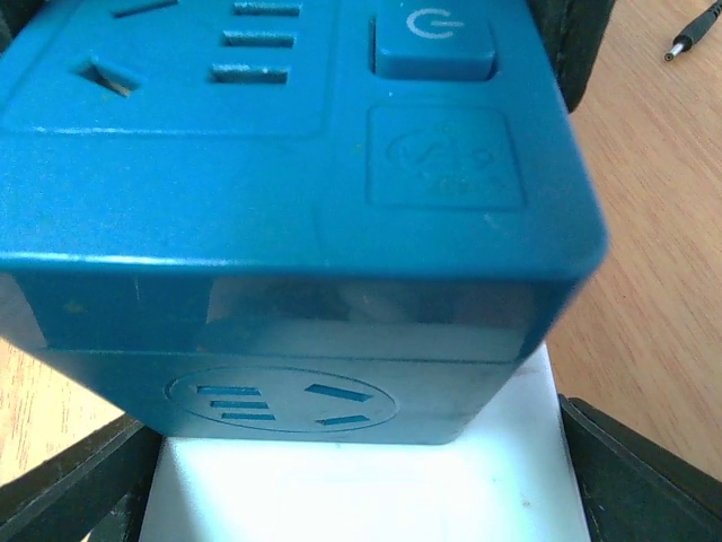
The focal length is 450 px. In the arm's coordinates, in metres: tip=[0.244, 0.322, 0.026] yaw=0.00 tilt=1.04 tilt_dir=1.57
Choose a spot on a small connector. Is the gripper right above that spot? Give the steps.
Small connector: pixel (695, 31)
Where the gripper would land: (360, 425)
Gap right in the image ≈ 0.140 m
Gap up in the image ≈ 0.162 m
Image right, in the arm's axes = (cos(yaw), sin(yaw)) = (cos(0.00), sin(0.00)) = (1.000, 0.000)
Image up, in the arm's axes = (-sin(yaw), cos(yaw)) = (0.000, 1.000)
Move = gap right × image right + gap up × image up = 0.140 × (1.000, 0.000) + 0.162 × (0.000, 1.000) = (0.140, 0.162) m
New position = tip + move = (0.244, 0.322) + (0.140, 0.162) = (0.384, 0.484) m
Distance to move = √(0.140² + 0.162²) = 0.214 m
Lined up (within 0.02 m)? 0.214 ≥ 0.02, so no
